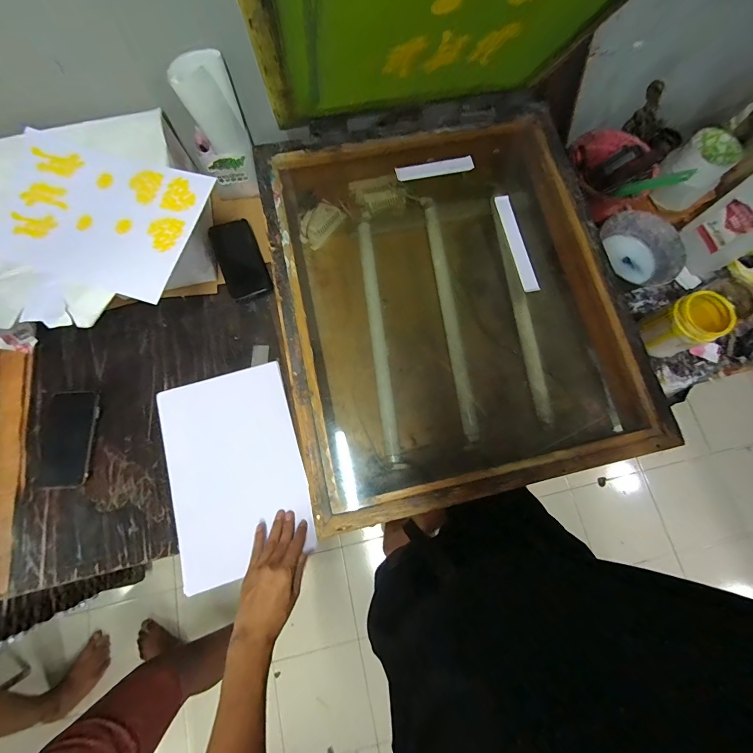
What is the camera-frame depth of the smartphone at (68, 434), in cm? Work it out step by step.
Edges: (76, 391), (59, 489)
Physical size across the line of sight ≈ 16.9 cm
Size in pixels = sqrt((76 - 59)^2 + (489 - 391)^2) = 99 px
Focal length ≈ 340 px
Distance from the camera = focal length * physical size / size in pixels = 340 * 16.9 / 99 = 58.0 cm
